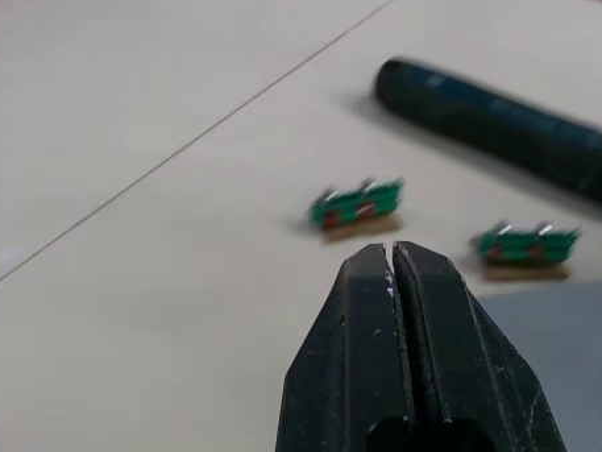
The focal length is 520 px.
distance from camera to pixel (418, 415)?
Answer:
The depth is 60 mm.
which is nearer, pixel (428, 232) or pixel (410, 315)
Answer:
Pixel (410, 315) is closer.
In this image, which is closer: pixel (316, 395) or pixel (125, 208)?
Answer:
Pixel (316, 395) is closest.
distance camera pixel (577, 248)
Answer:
Roughly 253 mm.
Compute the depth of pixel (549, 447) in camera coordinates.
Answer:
Close to 56 mm.
